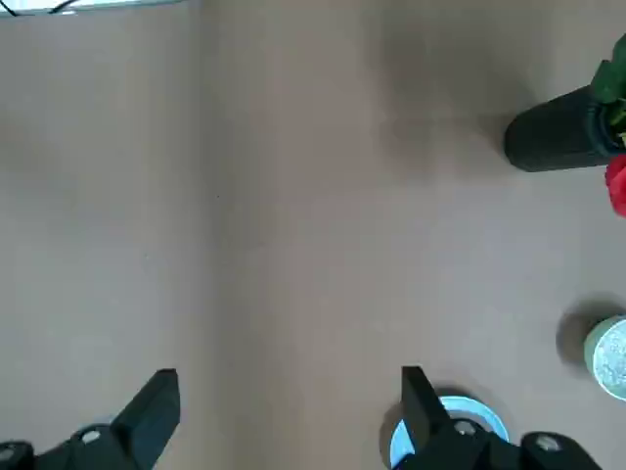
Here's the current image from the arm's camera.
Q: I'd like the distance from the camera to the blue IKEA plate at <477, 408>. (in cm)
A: around 62.3 cm
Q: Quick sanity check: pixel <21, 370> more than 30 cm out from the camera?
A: yes
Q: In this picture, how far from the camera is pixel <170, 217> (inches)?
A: around 24.2 in
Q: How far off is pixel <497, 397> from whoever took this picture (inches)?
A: around 25.0 in
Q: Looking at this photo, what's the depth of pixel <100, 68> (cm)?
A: around 59.5 cm
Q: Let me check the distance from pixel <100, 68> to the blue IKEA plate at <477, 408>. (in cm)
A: around 82.3 cm
